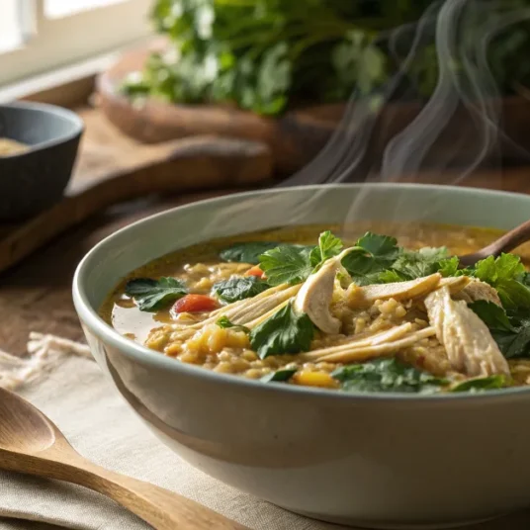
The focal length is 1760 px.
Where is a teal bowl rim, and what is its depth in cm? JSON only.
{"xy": [361, 397], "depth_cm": 50.4}
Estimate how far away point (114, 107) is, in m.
1.037
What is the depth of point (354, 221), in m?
0.708
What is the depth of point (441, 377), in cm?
54.9
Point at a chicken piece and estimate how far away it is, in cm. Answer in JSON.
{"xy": [372, 347], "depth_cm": 55.5}
